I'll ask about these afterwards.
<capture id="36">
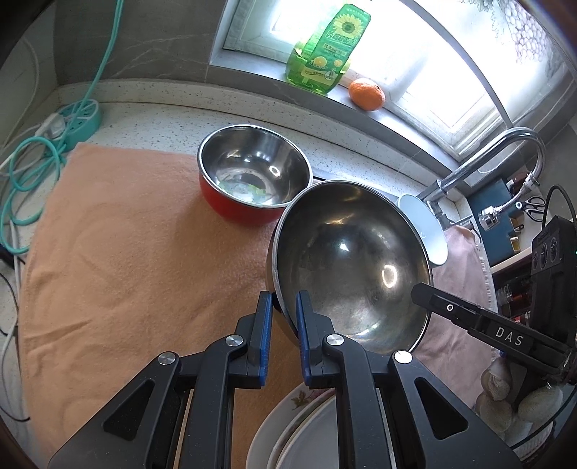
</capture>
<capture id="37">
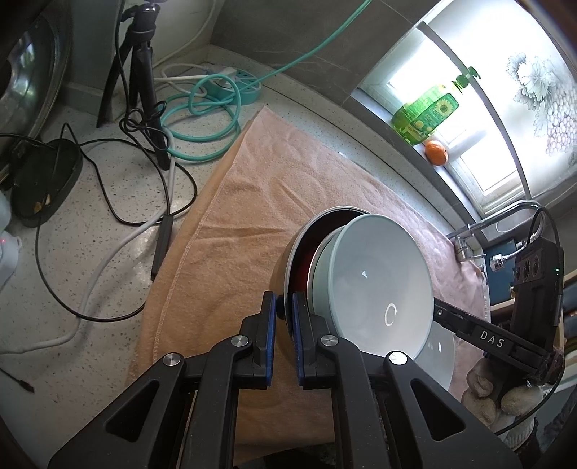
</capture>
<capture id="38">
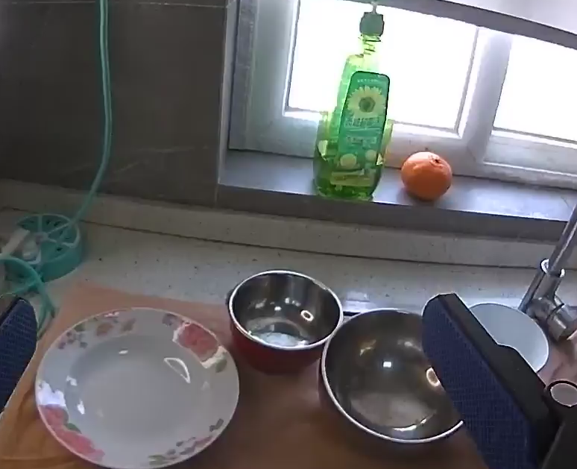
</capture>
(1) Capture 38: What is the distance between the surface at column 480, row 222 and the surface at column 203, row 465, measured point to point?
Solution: 0.511 metres
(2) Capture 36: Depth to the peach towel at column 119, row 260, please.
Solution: 0.159 metres, roughly.
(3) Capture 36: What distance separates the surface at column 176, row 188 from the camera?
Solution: Maybe 0.213 metres.
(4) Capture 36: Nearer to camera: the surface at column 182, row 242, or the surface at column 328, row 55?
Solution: The surface at column 182, row 242 is in front.
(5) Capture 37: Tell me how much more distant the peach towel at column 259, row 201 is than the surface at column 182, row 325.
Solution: 0.082 metres, approximately.
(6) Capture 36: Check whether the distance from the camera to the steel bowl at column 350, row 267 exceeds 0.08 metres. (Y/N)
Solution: Y
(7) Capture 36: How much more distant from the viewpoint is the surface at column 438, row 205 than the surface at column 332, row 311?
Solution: I'd say 0.181 metres.
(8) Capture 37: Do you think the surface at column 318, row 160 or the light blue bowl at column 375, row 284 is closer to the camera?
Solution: The light blue bowl at column 375, row 284 is closer.
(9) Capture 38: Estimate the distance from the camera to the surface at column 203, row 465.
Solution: Looks like 0.349 metres.
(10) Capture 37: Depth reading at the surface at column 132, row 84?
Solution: I'd say 0.194 metres.
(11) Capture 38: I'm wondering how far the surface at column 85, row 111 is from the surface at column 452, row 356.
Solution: About 0.581 metres, straight-line.
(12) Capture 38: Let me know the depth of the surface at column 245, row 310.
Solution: Looks like 0.466 metres.
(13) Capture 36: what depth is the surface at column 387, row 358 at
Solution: 0.070 metres.
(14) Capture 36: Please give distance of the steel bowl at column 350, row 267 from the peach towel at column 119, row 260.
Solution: Around 0.208 metres, point to point.
